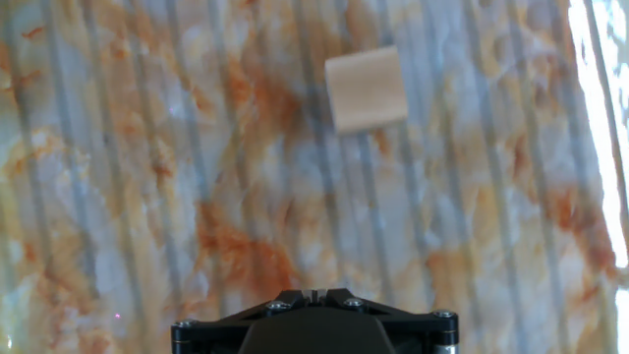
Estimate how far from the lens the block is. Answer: About 14.5 inches from the camera.
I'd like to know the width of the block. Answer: Looks like 2.5 inches.
